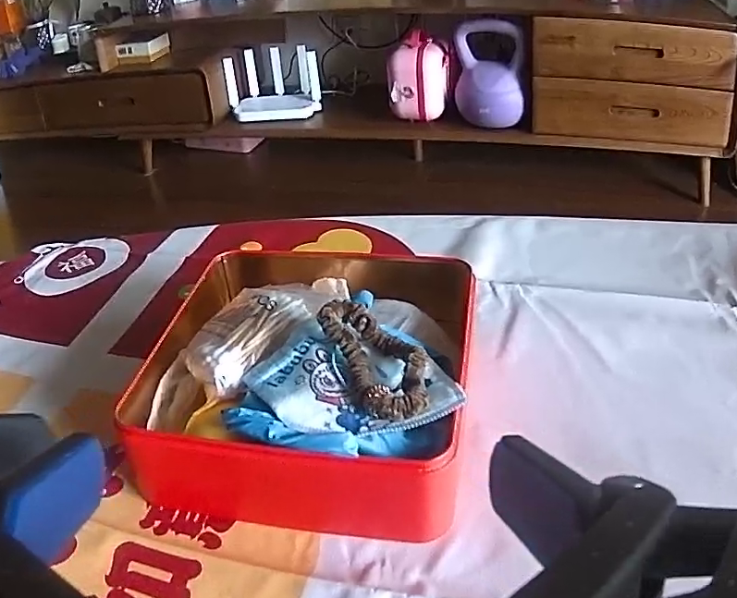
<question>Which object has the greater depth, the point at (626,76) or the point at (684,297)? Use a full sentence.</question>
<answer>Comparing how far the point at (626,76) and the point at (684,297) are from the camera, the farther is the point at (626,76).</answer>
<question>Tell me the distance between the camera and the point at (28,163). Use a full sentence.</question>
<answer>The estimated depth of the point at (28,163) from the camera is 2.14 meters.</answer>
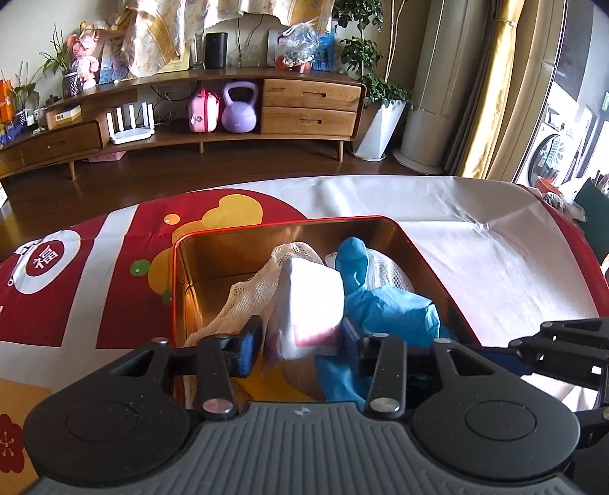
<question>Which object has the greater depth, the point at (407,224) or the point at (475,307)? Use a full sentence.</question>
<answer>Comparing how far the point at (407,224) and the point at (475,307) are from the camera, the farther is the point at (407,224).</answer>
<question>Tell me the distance between the camera and the point at (255,210). Use a full sentence.</question>
<answer>The estimated depth of the point at (255,210) from the camera is 0.33 meters.</answer>
